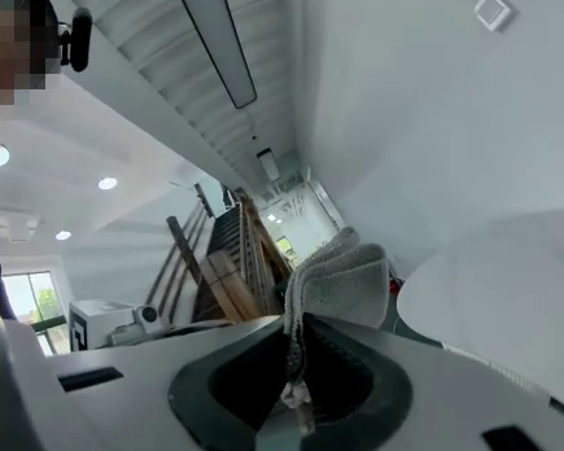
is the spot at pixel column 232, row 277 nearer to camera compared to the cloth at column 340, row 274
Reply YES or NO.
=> NO
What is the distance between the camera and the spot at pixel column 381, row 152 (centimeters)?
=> 115.5 cm
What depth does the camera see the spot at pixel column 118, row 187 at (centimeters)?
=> 270.3 cm
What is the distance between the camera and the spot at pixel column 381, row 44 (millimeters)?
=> 596 mm
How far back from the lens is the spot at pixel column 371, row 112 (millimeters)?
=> 998 mm
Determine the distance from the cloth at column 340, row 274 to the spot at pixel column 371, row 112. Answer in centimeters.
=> 123.9 cm
